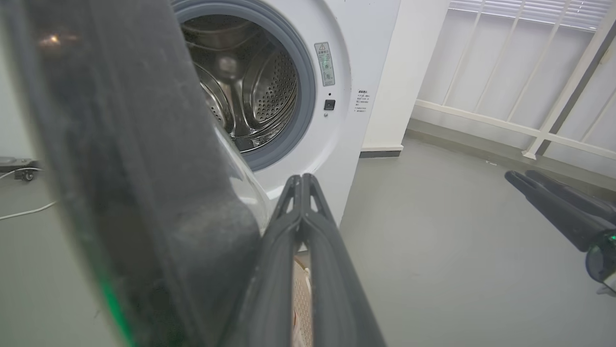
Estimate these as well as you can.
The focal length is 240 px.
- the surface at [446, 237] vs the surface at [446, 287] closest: surface at [446, 287]
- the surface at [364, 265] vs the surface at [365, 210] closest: surface at [364, 265]
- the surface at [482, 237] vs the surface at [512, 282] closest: surface at [512, 282]
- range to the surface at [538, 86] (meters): 1.24
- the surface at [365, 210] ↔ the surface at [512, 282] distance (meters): 0.53
